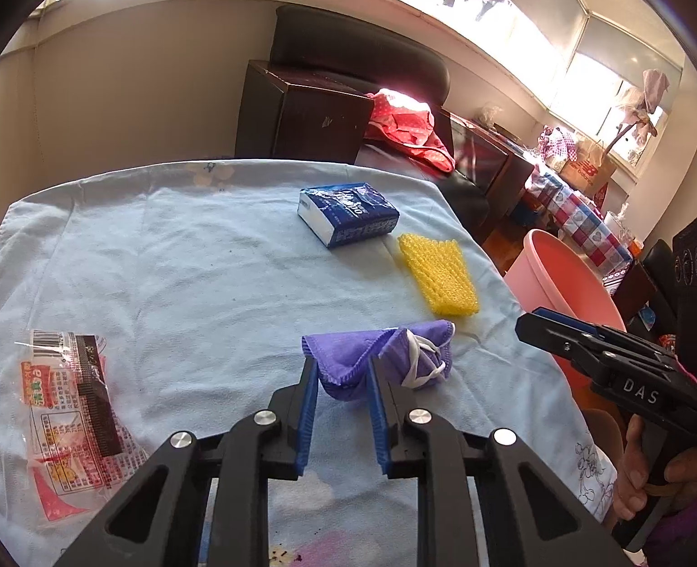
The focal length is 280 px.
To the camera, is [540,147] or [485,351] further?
[540,147]

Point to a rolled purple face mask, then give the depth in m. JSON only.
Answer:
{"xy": [417, 350], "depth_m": 0.132}

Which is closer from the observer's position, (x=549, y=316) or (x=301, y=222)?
(x=549, y=316)

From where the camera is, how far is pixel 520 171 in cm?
79.3

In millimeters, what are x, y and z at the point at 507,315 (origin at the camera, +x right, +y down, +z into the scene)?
(150, 28, 233)

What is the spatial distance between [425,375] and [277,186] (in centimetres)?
21.7

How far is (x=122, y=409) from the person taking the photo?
96 mm

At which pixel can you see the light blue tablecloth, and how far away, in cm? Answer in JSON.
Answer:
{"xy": [187, 269], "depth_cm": 16.8}

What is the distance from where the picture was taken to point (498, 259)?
4.354 feet

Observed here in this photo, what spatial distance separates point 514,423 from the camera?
0.16 m

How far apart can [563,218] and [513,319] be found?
142.2 centimetres

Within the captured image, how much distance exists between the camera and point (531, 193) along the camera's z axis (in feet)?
4.32

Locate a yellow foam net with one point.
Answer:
[441, 278]

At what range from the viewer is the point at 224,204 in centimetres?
22.1

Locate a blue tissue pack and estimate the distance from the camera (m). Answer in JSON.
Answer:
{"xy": [350, 211], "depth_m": 0.218}

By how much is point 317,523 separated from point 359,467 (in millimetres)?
38

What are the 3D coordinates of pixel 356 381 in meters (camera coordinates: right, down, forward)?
(0.003, 0.042, 0.114)

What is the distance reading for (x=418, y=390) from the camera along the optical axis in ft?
0.52

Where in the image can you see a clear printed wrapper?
(69, 409)

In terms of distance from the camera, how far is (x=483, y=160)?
0.84 meters

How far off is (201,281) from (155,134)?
1.15m

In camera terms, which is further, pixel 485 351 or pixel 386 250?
pixel 386 250
